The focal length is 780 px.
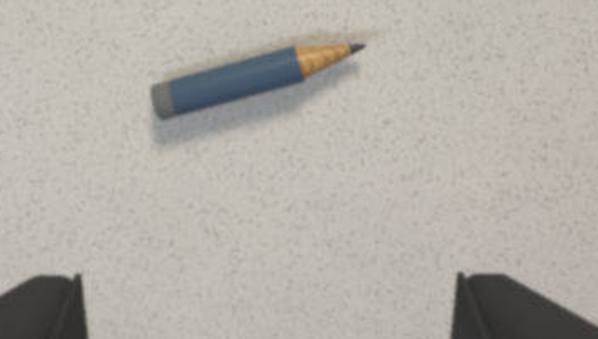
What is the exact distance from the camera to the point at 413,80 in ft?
1.184

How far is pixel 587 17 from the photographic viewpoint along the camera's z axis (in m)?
0.353

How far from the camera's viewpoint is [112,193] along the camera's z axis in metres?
0.376

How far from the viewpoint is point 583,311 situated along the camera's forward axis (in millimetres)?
417

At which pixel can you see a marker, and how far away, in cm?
(244, 78), 33.8 cm

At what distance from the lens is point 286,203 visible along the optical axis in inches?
15.07

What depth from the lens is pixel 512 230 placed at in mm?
396

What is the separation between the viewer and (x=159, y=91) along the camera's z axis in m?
0.341
